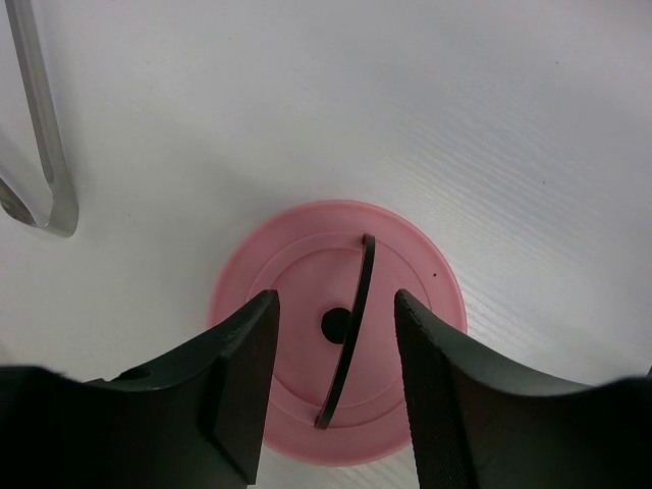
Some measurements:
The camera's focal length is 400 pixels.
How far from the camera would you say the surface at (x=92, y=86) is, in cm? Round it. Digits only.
21
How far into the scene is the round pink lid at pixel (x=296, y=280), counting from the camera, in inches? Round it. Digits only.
7
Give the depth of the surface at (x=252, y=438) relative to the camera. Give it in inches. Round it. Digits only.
4
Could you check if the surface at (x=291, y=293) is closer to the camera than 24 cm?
yes
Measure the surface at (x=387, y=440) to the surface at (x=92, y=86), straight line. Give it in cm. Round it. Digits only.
23
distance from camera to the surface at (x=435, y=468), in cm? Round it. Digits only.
8
